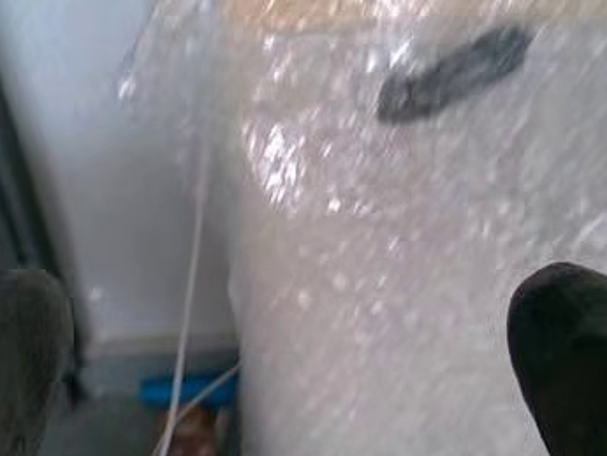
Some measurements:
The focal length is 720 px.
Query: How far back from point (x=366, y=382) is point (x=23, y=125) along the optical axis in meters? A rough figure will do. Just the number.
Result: 0.53
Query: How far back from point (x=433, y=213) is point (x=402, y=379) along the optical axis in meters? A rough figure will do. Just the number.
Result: 0.04
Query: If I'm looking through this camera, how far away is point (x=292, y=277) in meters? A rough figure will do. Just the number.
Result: 0.30
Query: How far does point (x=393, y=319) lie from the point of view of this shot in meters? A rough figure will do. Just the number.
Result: 0.31
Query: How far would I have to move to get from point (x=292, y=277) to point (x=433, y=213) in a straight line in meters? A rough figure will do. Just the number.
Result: 0.06
